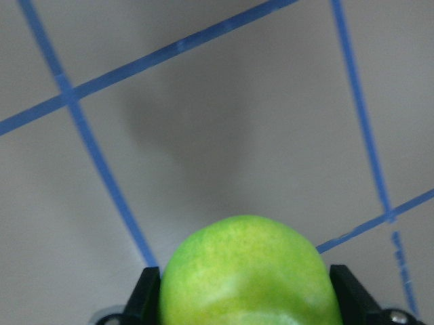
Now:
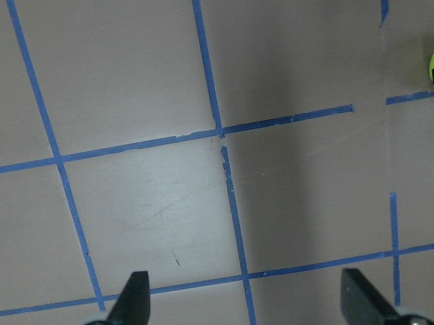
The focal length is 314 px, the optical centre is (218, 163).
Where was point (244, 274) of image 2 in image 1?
out of view
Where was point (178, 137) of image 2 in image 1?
[339, 236]
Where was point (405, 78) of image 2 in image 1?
out of view
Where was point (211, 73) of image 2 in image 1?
[371, 145]
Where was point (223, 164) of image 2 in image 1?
[398, 251]
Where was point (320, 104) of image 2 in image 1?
out of view
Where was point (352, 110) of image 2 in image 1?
out of view
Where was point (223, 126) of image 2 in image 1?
[393, 206]
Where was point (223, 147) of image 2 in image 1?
[396, 231]
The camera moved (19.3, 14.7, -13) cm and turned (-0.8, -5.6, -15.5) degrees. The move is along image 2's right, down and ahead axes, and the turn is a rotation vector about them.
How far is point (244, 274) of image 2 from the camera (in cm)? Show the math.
Match in image 1: out of view, so can't triangulate
Depth ≈ 50.4 cm
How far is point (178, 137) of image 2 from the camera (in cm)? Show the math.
Match in image 1: (339, 236)
Lens distortion: small
Corrected for the turn = (339, 236) rotated by (0.8, 5.6, 15.5) degrees = (350, 269)
Parallax in x = 350 - 178 = 172 px
Pixels from centre = 350 - 218 = 132 px
Depth = (focal length · move right - pixels from centre · move ahead) / parallax = (314 · 19.3 - 132 · (-13)) / 172 = (6060.2 - (-1716)) / 172 = 7776.2 / 172 = 45.2 cm
